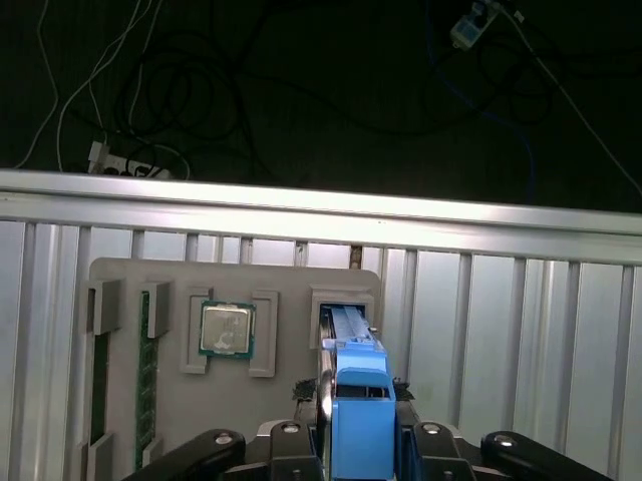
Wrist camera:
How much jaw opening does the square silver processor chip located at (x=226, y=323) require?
1.3 inches
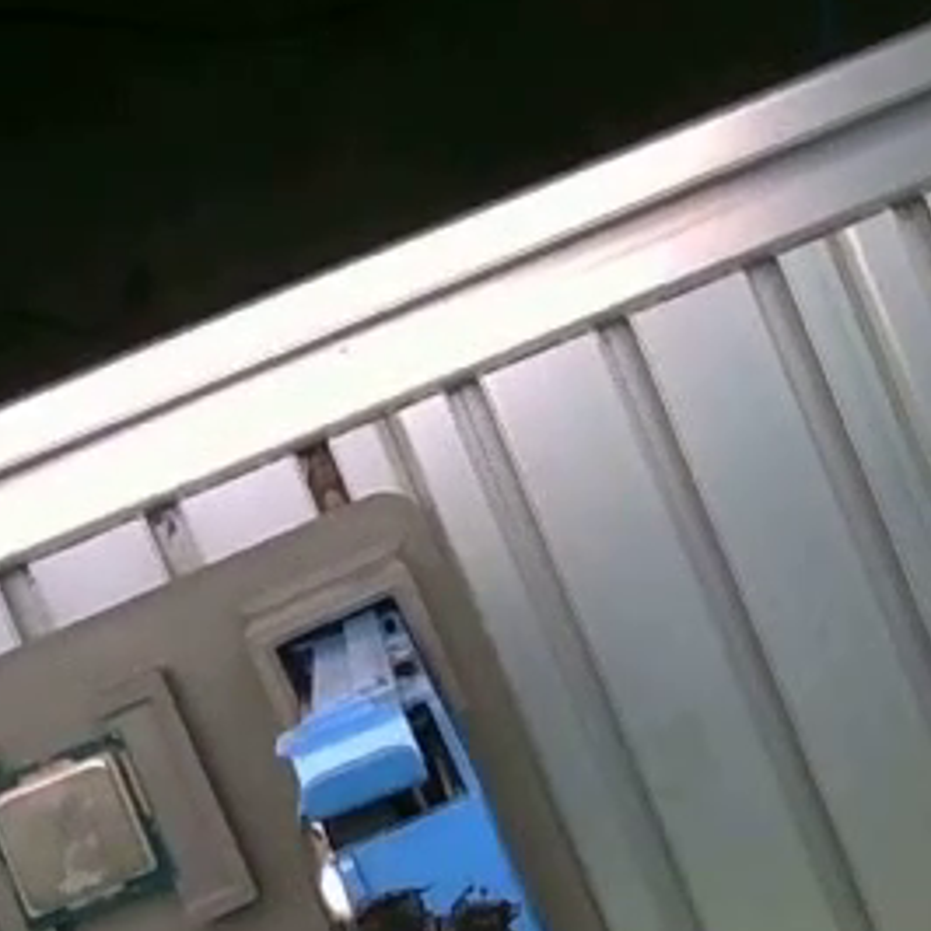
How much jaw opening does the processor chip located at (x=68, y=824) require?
1.3 inches
